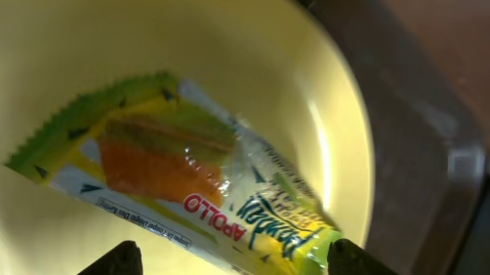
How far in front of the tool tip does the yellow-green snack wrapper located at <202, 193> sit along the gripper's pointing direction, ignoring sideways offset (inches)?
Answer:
1.1 in
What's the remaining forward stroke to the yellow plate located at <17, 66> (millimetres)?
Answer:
13 mm
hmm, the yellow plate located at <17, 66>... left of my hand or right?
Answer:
left
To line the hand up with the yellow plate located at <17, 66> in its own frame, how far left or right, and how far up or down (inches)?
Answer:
left by 2.2 in; up by 2.1 in
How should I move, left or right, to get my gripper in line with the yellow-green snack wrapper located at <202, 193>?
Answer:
left
